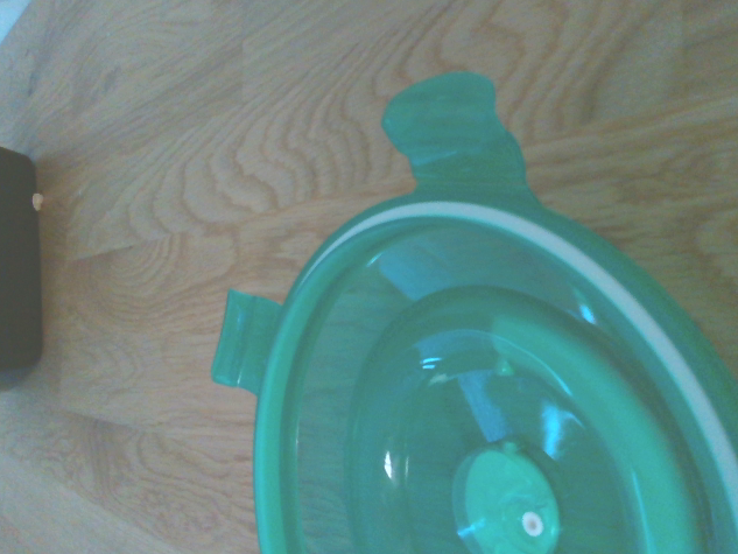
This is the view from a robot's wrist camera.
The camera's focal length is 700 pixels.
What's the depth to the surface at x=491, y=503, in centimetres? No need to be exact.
18

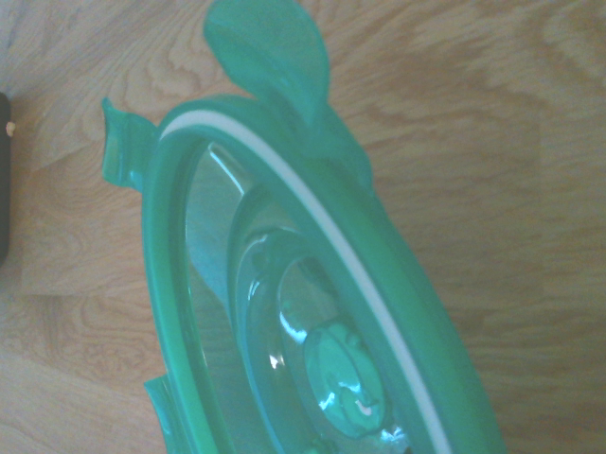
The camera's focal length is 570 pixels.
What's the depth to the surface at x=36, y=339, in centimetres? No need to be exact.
44

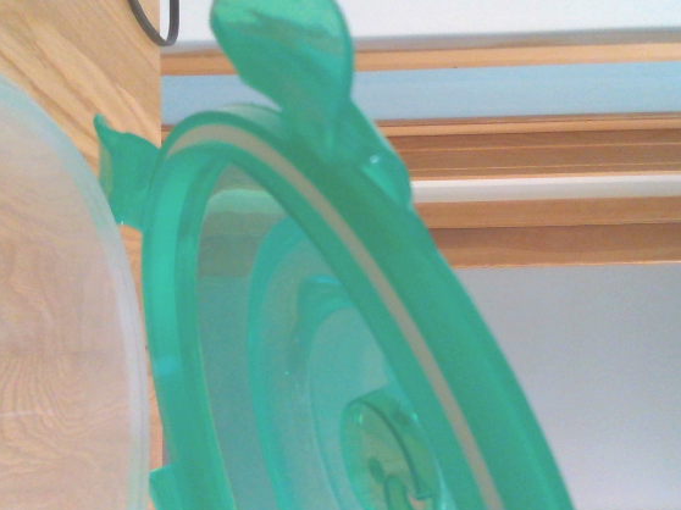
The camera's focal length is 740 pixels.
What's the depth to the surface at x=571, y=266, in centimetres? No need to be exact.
209

